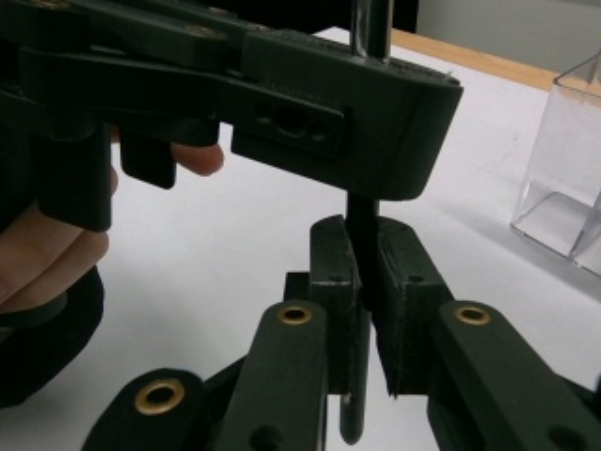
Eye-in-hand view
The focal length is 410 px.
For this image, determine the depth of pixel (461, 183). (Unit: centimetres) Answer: 30.7
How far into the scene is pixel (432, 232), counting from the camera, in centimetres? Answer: 27.3
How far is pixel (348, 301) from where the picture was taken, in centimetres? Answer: 7.2
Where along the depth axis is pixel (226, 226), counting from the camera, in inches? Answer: 11.9
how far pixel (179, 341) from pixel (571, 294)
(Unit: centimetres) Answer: 22.4
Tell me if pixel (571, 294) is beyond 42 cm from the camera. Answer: Nope
